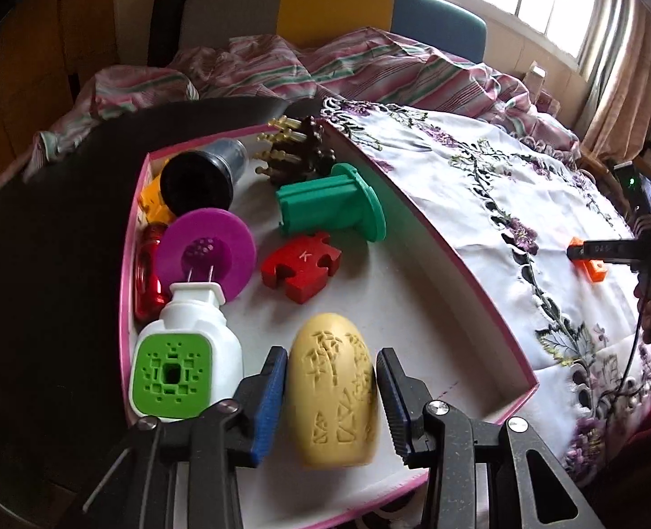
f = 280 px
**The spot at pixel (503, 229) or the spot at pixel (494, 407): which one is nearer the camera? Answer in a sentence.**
Pretty sure it's the spot at pixel (494, 407).

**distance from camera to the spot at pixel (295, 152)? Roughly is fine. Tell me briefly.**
Close to 195 mm.

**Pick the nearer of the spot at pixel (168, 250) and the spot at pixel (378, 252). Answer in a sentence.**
The spot at pixel (168, 250) is closer to the camera.

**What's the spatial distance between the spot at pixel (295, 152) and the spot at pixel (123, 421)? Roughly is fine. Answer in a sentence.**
I'd say 213 mm.

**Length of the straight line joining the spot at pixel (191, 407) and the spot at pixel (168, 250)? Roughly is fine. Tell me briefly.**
79 mm

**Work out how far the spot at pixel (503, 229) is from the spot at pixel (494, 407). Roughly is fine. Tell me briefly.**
190 mm or so.

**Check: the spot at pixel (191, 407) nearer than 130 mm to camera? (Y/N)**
Y

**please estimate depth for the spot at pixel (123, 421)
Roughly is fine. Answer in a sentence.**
Its depth is about 104 mm.

